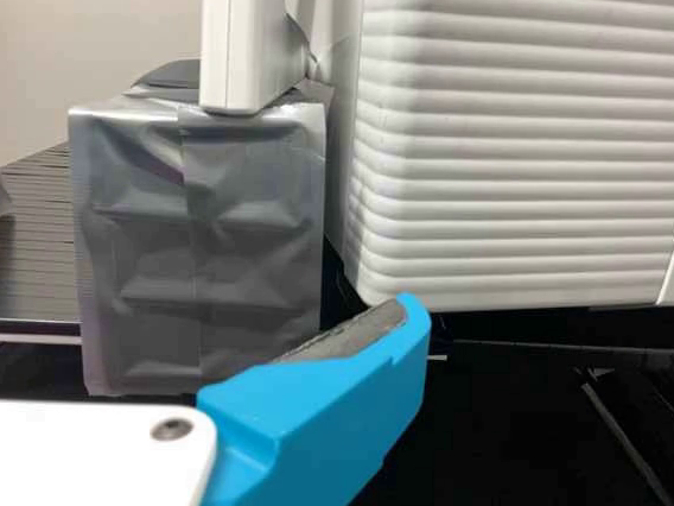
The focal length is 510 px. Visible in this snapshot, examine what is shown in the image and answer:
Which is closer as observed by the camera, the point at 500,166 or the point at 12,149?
the point at 500,166

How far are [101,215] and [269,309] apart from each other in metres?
0.07

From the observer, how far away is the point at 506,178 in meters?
0.19

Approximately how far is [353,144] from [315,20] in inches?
3.99

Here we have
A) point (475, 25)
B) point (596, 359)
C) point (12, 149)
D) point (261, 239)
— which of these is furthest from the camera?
point (12, 149)

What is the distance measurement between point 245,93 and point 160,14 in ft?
2.35

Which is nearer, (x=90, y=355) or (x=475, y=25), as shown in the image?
(x=475, y=25)

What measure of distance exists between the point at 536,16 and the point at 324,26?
121 mm

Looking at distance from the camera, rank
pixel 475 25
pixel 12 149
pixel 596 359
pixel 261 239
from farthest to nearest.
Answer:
pixel 12 149 > pixel 596 359 > pixel 261 239 > pixel 475 25

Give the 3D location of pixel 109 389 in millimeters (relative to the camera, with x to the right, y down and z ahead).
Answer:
(-99, 59, 230)

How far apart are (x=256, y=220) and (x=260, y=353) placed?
0.06 metres

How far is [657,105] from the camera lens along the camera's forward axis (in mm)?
174

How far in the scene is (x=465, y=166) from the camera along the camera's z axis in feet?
0.60

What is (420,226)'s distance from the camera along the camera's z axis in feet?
0.63

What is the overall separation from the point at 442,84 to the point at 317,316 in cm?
10.4

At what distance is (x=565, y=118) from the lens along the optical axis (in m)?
0.18

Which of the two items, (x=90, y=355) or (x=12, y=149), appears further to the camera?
(x=12, y=149)

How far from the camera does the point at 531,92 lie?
0.564ft

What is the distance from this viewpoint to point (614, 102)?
173 millimetres

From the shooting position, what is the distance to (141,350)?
224 millimetres

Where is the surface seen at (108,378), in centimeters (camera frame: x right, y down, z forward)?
(-9.9, 5.4, 22.8)

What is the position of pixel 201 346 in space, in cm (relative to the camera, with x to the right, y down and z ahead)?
(-5.8, 4.0, 22.4)

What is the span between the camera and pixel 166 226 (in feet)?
0.66
